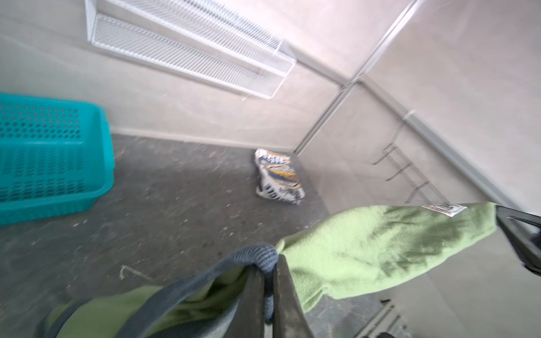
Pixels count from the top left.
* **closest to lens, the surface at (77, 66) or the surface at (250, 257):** the surface at (250, 257)
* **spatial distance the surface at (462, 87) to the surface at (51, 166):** 1127 millimeters
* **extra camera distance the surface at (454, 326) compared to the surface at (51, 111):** 135 millimeters
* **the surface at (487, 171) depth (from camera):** 531 millimeters
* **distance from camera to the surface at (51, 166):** 439 millimeters
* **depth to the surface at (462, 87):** 576 millimeters
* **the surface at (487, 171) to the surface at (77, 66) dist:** 1113 millimeters
